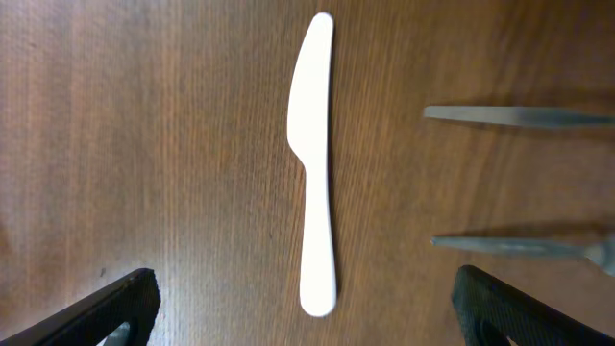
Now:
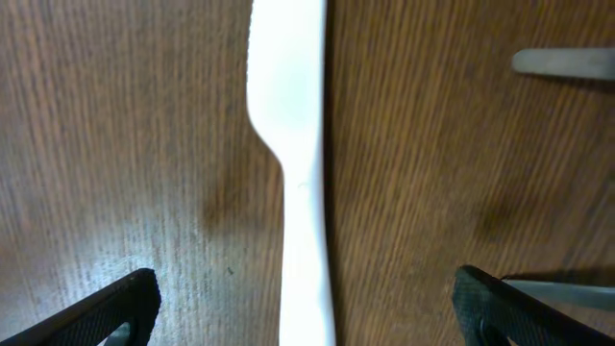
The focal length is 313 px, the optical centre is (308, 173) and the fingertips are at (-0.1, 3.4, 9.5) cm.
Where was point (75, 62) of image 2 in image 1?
[193, 112]
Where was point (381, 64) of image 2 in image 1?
[357, 113]
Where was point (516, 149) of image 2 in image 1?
[432, 158]
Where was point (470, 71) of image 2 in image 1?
[403, 117]
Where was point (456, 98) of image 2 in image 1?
[398, 130]
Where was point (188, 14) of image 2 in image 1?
[257, 88]
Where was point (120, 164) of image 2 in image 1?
[210, 169]
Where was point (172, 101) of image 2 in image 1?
[244, 132]
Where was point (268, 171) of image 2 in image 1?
[296, 171]
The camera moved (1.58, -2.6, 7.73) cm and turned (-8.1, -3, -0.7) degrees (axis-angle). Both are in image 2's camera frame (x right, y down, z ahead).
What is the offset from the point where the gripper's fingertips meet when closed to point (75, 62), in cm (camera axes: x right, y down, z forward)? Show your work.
In image 1: (193, 112)
Lens distortion: small
With the camera's turn undone = (193, 112) rotated by (8.1, 3, 0.7) degrees = (208, 65)
Shift in x = 208 - 75 = 133 px
Pixels from centre = 208 - 308 = -100 px
Depth = (focal length × move right - pixels from centre × move ahead) / shift = (313 × 1.58 - (-100) × 7.73) / 133 = (494.54 - (-773)) / 133 = 1267.54 / 133 = 9.5 cm
Right of the camera = (x - centre x) × depth / focal length = (75 - 308) × 9.5 / 313 = -7.1 cm
Down from the camera = (y - centre y) × depth / focal length = (62 - 173) × 9.5 / 313 = -3.4 cm
From the fingertips = (right, down, depth) - fingertips = (-7.1, -3.4, 9.5) - (-0.1, 3.4, 9.5) = (-7.0, -6.8, 0.0) cm
Between the fingers? no
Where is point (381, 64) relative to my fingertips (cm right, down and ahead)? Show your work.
In image 1: (357, 113)
Lens distortion: small
With the camera's turn undone = (357, 113) rotated by (8.1, 3, 0.7) degrees = (377, 65)
Shift in x = 377 - 381 = -4 px, too small to triangulate
Estimated depth ≈ 9.3 cm
Right of the camera = (x - centre x) × depth / focal length = (381 - 308) × 9.3 / 313 = 2.2 cm
Down from the camera = (y - centre y) × depth / focal length = (64 - 173) × 9.3 / 313 = -3.2 cm
From the fingertips = (right, down, depth) - fingertips = (2.2, -3.2, 9.3) - (-0.1, 3.4, 9.5) = (2.3, -6.6, -0.2) cm
Between the fingers? no
